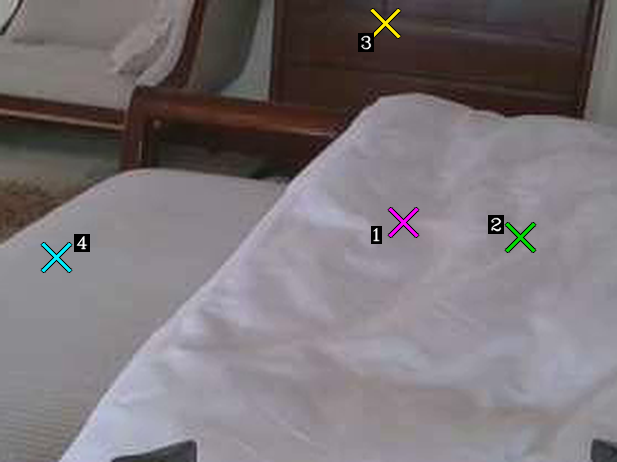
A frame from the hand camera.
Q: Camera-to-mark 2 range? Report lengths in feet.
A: Depth: 3.0 feet.
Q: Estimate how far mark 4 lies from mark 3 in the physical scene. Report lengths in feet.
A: Somewhere around 7.0 feet.
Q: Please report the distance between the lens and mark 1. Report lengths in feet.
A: The depth is 3.1 feet.
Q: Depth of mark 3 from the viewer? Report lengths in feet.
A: Looks like 10.3 feet.
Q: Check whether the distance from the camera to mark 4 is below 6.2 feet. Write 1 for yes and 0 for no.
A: 1
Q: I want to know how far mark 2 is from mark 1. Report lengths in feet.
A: Roughly 0.4 feet in a straight line.
